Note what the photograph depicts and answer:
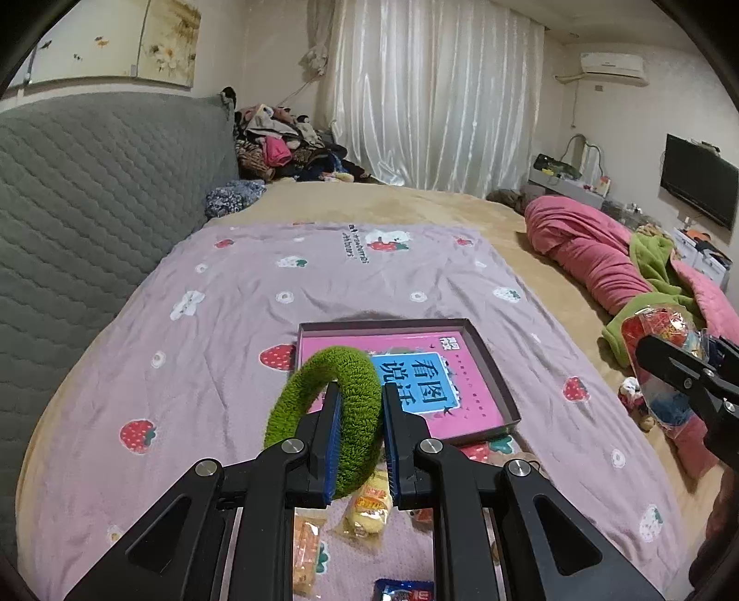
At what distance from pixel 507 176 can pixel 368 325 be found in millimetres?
2949

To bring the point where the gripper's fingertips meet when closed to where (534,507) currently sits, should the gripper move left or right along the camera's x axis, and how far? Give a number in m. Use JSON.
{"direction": "right", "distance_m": 0.042}

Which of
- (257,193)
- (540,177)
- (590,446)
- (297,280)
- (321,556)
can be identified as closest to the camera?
(321,556)

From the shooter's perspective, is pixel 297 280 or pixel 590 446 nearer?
pixel 590 446

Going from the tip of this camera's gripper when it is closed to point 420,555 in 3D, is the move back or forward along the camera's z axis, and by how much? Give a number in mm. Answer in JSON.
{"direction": "forward", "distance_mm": 87}

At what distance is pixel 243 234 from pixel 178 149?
0.50 m

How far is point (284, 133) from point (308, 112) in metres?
0.79

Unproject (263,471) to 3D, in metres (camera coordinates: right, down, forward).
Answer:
(-0.028, 0.043, 0.067)

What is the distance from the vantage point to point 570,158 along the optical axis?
2.33m

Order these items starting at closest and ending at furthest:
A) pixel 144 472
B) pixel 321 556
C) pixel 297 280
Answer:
pixel 321 556, pixel 144 472, pixel 297 280

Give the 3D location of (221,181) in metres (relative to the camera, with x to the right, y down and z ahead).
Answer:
(-0.702, -0.659, 1.150)

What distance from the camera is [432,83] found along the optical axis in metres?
1.85

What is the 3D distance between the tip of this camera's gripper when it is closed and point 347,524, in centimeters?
22.2

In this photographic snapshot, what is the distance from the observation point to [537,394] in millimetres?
401

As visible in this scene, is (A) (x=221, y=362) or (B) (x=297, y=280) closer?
(A) (x=221, y=362)

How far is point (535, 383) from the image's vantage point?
422mm

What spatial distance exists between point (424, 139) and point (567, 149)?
1.88 metres

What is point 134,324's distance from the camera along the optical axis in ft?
1.43

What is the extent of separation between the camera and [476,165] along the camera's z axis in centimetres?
240.2

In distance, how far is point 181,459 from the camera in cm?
27.2

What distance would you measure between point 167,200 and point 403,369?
3.003ft

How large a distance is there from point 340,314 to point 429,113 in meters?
2.42

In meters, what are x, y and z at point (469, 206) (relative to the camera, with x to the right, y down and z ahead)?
(0.529, -0.563, 1.312)

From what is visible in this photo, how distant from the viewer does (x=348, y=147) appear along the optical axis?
2.12 meters

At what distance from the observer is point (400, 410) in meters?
0.10

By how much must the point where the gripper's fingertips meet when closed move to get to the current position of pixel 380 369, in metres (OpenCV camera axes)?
(0.024, 0.047, 0.307)
